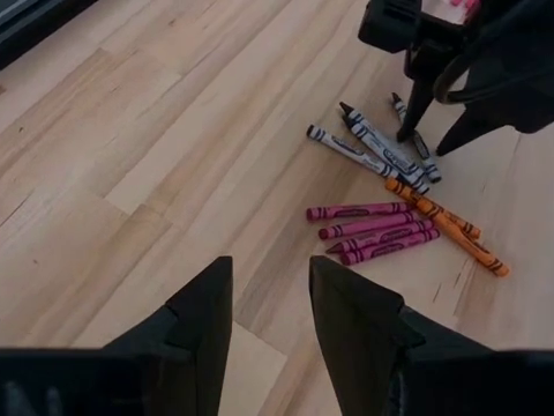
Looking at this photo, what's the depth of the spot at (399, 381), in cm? 6.3 cm
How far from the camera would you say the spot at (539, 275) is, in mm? 308 mm
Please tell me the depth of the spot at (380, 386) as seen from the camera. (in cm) 6.9 cm
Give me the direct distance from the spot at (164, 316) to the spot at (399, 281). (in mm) 238 mm
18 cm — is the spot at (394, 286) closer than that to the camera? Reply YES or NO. NO
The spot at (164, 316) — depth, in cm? 6.7 cm
